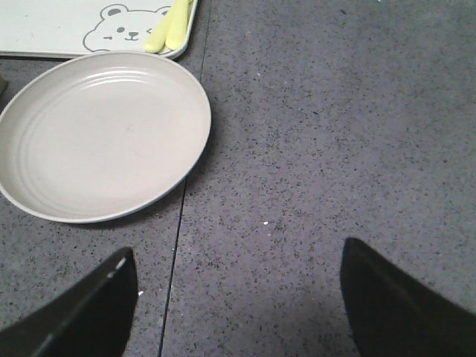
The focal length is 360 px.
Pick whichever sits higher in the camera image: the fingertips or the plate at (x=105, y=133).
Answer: the plate at (x=105, y=133)
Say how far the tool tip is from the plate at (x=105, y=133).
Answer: 28.3 centimetres
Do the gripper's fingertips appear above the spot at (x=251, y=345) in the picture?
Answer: yes
